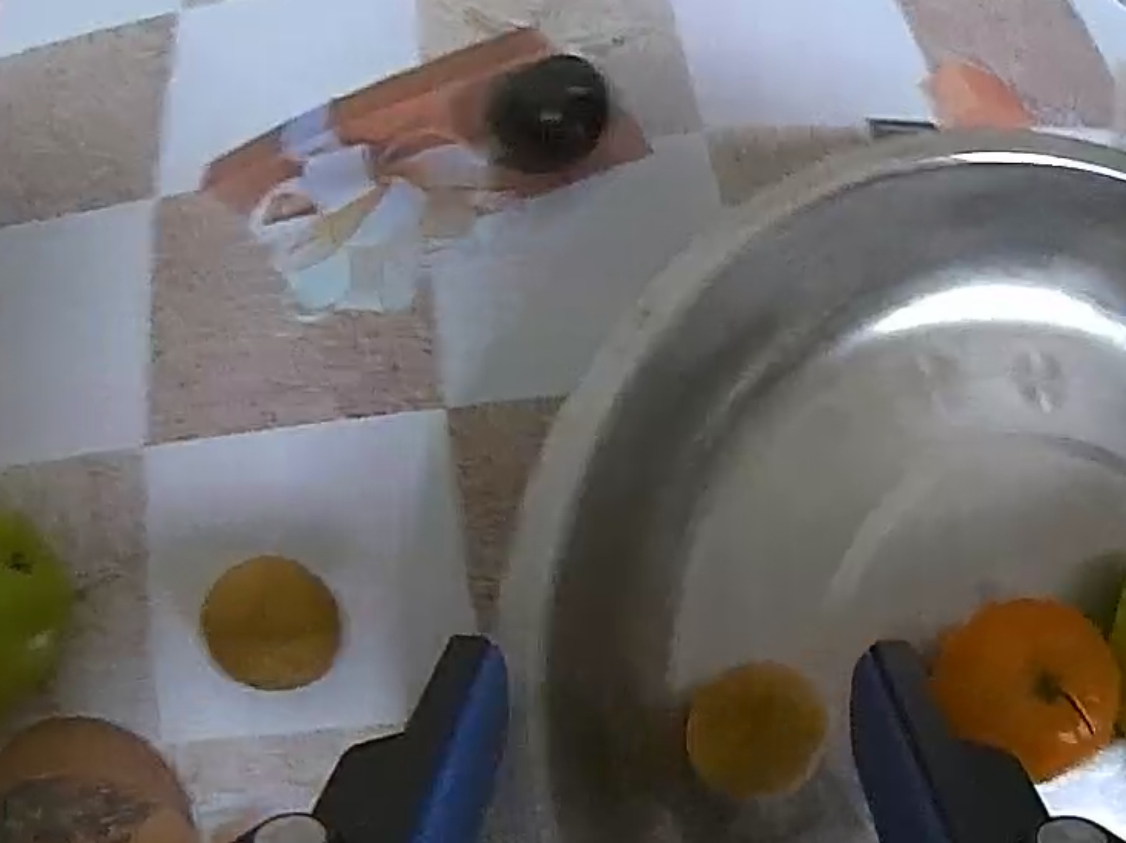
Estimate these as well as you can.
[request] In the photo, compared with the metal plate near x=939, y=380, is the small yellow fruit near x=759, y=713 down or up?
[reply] down
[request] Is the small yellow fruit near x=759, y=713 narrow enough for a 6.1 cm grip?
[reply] yes
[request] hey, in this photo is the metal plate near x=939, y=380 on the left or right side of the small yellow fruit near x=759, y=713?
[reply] right
